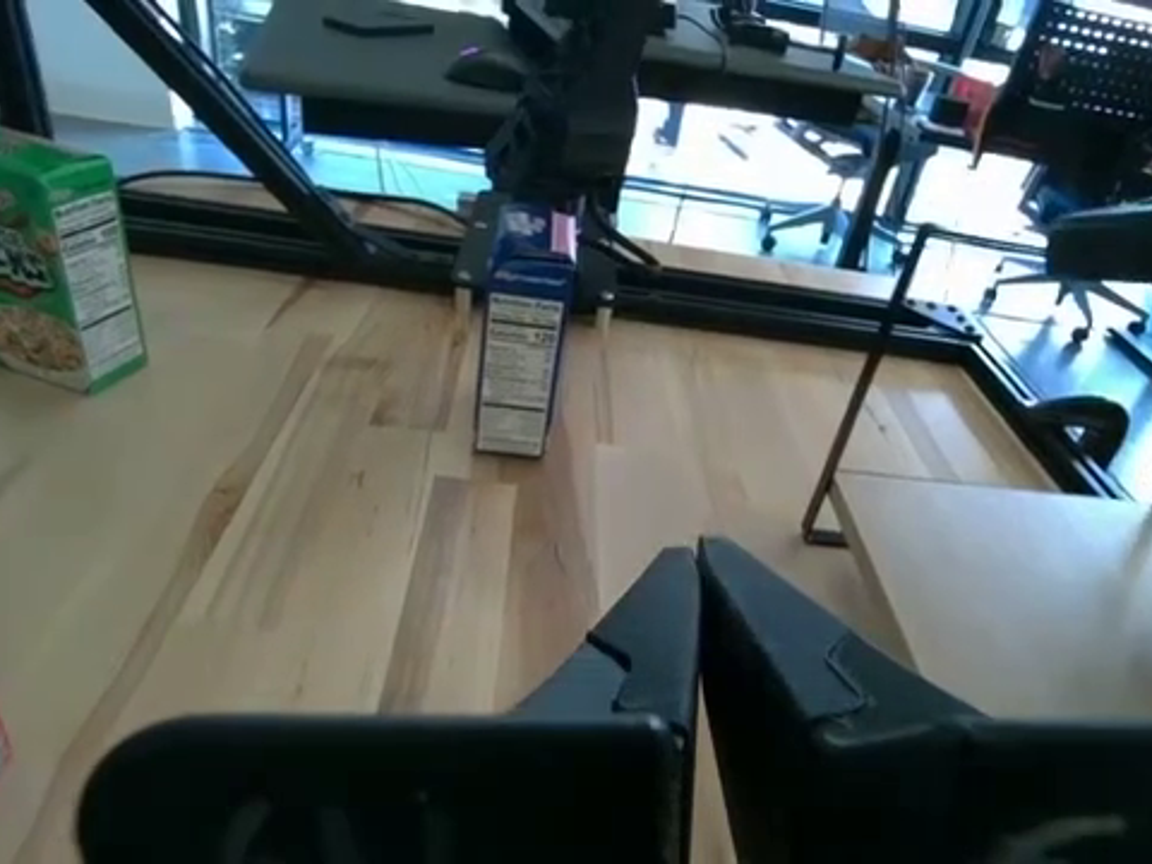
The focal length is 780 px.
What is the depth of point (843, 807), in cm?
5.2
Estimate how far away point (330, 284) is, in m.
0.58
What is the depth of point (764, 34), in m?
1.01
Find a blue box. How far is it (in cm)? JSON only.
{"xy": [529, 286], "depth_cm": 38.2}
